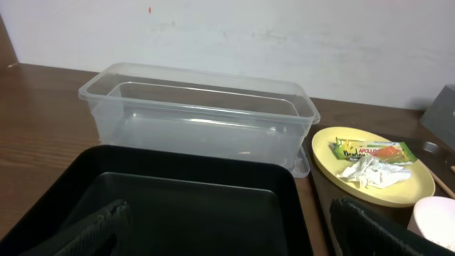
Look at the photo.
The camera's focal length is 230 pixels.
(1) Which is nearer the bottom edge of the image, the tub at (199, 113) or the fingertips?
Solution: The fingertips
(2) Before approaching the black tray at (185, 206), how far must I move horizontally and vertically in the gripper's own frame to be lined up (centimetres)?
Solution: Left 5.3 centimetres, down 14.0 centimetres
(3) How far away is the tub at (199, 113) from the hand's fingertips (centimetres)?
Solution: 20.3 centimetres
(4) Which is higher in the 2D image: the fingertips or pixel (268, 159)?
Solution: Pixel (268, 159)
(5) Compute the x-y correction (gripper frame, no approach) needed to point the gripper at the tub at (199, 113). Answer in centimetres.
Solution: Left 3.7 centimetres, down 3.8 centimetres
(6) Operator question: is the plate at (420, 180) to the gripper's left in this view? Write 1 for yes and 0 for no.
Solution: 0
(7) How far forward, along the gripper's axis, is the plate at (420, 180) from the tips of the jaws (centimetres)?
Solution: 21.6 centimetres
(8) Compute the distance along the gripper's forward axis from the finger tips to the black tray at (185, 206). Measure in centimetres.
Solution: 14.3 centimetres
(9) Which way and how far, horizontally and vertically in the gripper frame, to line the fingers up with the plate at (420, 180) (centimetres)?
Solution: Right 30.0 centimetres, down 15.9 centimetres
